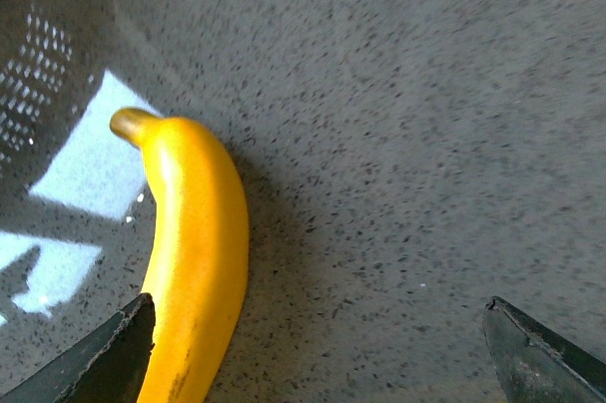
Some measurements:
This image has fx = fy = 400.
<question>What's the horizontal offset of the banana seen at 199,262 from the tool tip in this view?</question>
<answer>4.0 centimeters left</answer>
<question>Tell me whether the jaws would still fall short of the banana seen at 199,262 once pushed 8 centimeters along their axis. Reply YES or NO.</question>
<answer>NO</answer>
